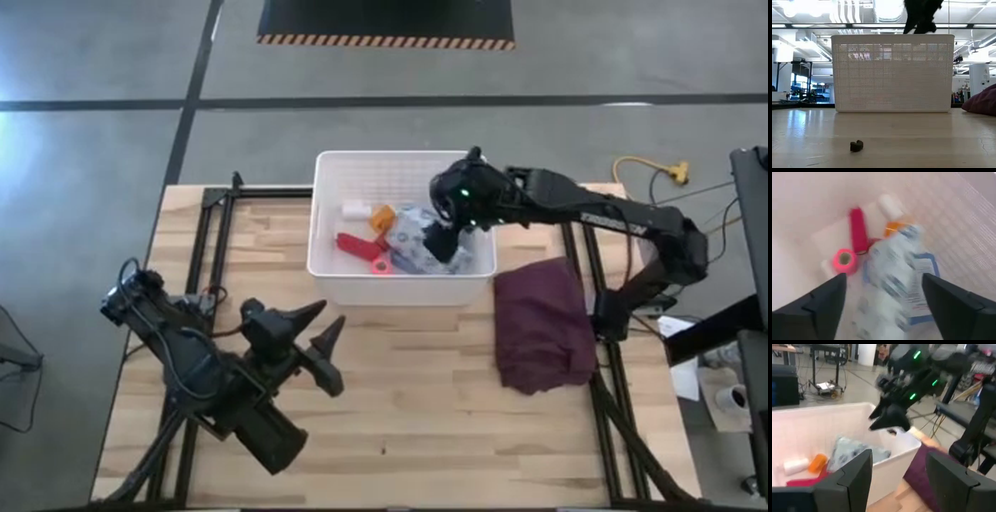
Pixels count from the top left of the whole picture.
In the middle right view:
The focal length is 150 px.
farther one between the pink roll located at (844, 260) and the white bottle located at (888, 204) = The white bottle
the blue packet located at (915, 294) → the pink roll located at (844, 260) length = 0.159 metres
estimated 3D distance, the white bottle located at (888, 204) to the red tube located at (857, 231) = 0.115 metres
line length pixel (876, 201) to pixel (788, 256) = 0.259 metres
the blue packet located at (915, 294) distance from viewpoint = 0.299 metres
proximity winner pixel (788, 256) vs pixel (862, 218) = Pixel (788, 256)
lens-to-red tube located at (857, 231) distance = 0.353 metres
